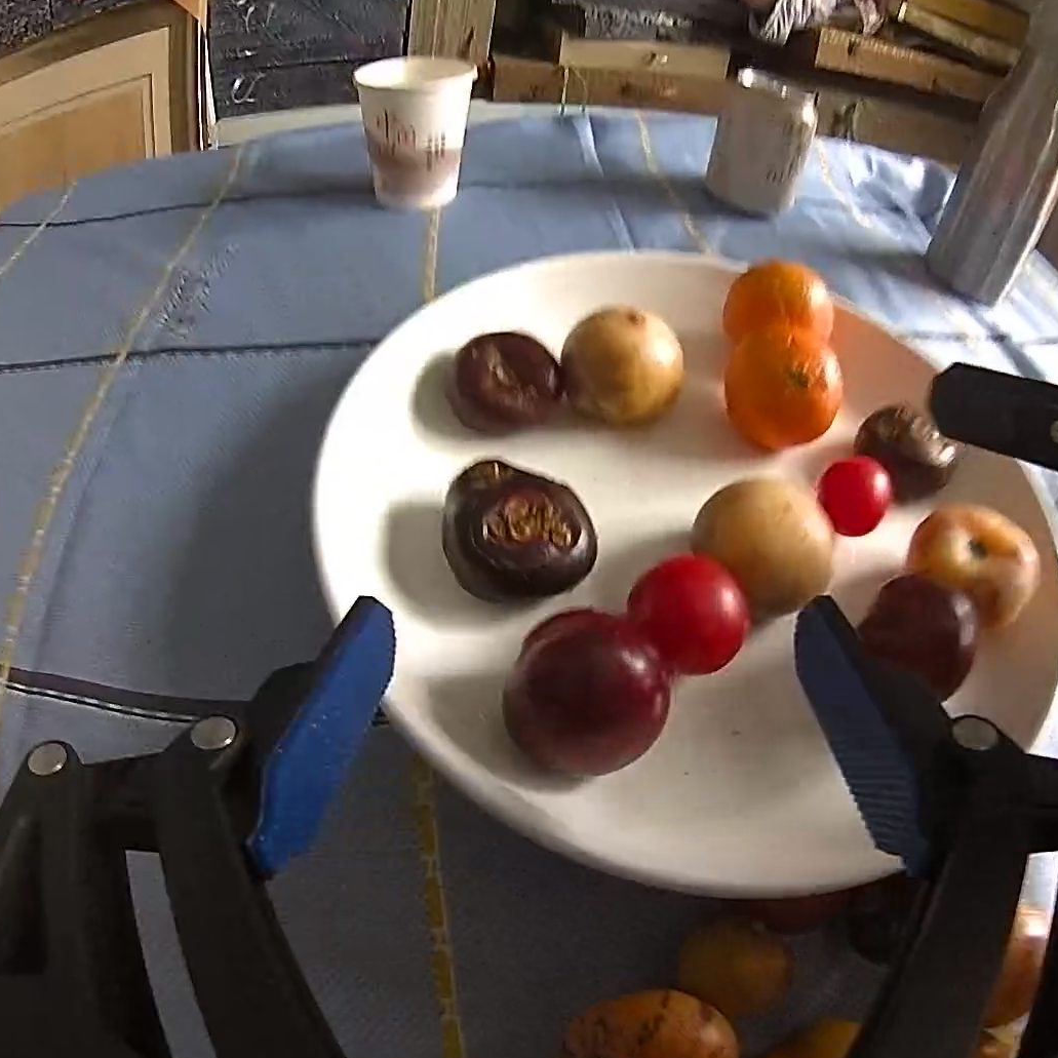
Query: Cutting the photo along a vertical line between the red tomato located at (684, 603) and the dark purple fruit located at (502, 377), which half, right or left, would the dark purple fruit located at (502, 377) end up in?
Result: Left.
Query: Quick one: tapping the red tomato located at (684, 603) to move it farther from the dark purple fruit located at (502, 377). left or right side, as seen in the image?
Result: Left.
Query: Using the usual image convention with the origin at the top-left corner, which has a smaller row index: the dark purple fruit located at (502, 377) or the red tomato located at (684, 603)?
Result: The dark purple fruit.
